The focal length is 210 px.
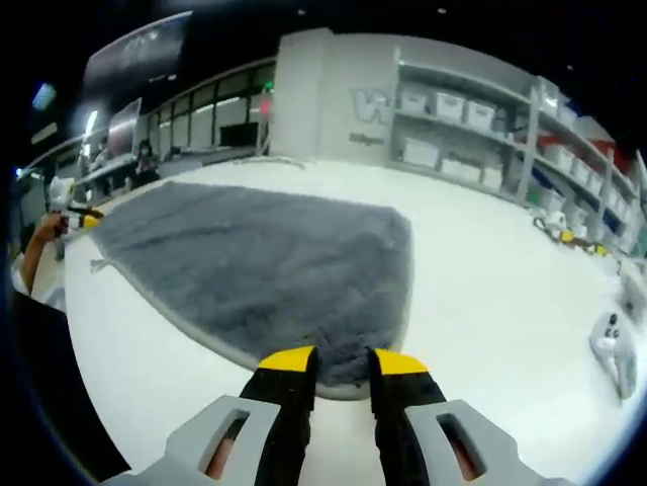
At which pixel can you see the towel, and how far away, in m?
(263,258), 0.198 m

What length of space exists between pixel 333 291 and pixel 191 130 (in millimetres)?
5599

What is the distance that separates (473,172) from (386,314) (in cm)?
245.8

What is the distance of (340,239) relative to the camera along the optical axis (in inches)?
9.71

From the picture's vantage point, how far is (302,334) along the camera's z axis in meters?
0.126

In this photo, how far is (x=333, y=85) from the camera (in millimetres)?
2214

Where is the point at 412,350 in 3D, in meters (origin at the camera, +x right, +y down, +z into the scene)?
(0.052, 0.066, 0.127)

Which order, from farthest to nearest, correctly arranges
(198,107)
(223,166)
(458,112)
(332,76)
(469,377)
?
(198,107) → (332,76) → (458,112) → (223,166) → (469,377)

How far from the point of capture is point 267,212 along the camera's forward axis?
31.2cm

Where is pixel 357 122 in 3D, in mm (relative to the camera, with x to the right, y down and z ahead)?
(272, -1656, 2383)

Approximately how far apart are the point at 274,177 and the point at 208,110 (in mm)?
4697

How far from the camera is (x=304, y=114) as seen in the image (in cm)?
239.9

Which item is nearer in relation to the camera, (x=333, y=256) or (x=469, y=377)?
(x=469, y=377)

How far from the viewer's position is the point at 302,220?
0.951ft

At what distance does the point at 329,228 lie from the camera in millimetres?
272

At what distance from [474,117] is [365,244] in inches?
84.81

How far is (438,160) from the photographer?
6.588ft
